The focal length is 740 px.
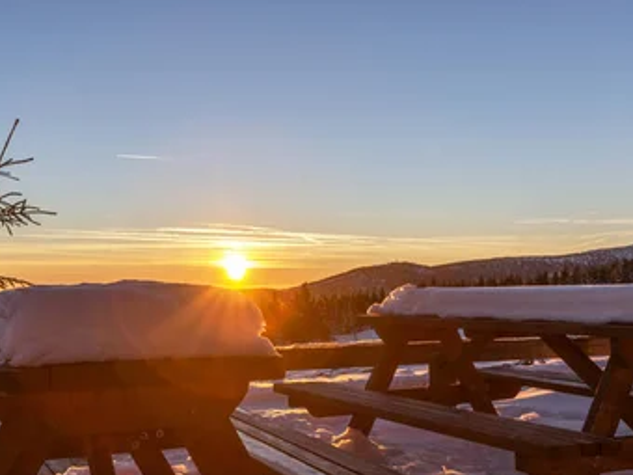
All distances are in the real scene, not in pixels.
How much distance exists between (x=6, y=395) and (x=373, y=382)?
445cm

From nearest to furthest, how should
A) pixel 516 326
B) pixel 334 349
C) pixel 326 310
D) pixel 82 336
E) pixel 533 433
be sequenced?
1. pixel 82 336
2. pixel 533 433
3. pixel 516 326
4. pixel 334 349
5. pixel 326 310

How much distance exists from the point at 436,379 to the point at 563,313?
6.49 ft

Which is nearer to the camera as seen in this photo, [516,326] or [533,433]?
[533,433]

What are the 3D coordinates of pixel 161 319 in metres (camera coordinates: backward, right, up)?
(-2.24, -0.48, -0.25)

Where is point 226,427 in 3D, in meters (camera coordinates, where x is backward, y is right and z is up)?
(-2.39, -0.30, -0.63)

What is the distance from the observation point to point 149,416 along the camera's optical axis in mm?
2280

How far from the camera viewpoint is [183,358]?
223cm

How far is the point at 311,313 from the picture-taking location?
48604 millimetres

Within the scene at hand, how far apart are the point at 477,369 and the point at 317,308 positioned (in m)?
45.0

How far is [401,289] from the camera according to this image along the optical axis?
6.02m

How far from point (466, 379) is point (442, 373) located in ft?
0.79

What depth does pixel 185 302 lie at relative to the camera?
90.4 inches

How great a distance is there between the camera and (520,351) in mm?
8561

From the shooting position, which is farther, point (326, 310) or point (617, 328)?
point (326, 310)

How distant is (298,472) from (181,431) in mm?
696

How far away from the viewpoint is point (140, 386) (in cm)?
221

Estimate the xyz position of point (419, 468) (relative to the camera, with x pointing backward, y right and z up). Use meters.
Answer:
(-5.43, 0.74, -1.68)

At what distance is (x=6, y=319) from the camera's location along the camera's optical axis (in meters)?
2.25

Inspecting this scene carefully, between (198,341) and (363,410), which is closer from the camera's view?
(198,341)

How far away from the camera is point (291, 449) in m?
3.31

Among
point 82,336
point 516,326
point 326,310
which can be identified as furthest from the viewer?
point 326,310

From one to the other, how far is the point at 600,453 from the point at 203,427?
237 cm
